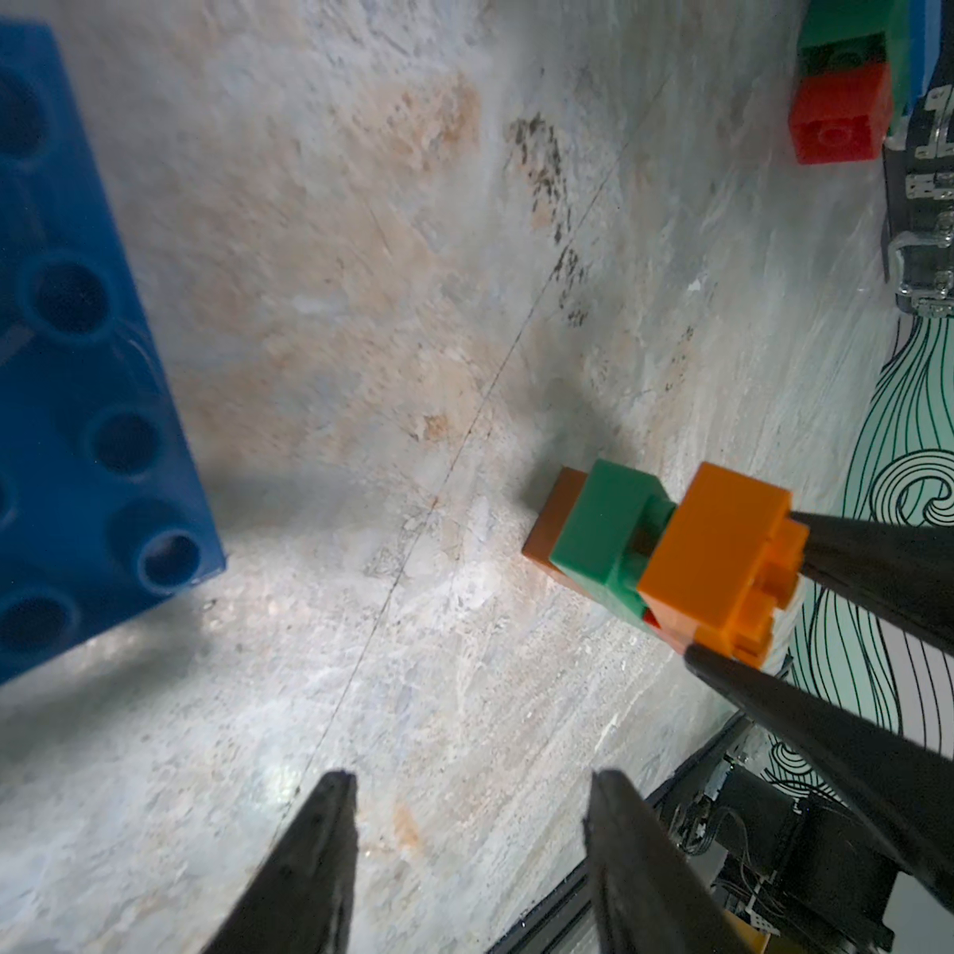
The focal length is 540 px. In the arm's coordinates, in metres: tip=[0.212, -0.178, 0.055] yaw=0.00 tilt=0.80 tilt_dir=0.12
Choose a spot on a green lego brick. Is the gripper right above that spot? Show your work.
Green lego brick: at (617, 521)
Spot straight below the gripper: (324, 658)
Error right in the picture: about 0.071 m
Error up in the picture: about 0.020 m
Picture right, in the arm's axes = (cos(yaw), sin(yaw)) = (cos(0.00), sin(0.00)) = (1.000, 0.000)
Picture up, in the arm's axes = (-sin(yaw), cos(yaw)) = (0.000, 1.000)
Move = error right * picture right + error up * picture up = 0.071 * (1.000, 0.000) + 0.020 * (0.000, 1.000) = (0.071, 0.020) m
Goal = tip + move = (0.212, -0.178) + (0.071, 0.020) = (0.283, -0.158) m
Distance to move = sqrt(0.071^2 + 0.020^2) = 0.074 m
Lined up (within 0.02 m)? 0.074 >= 0.02, so no
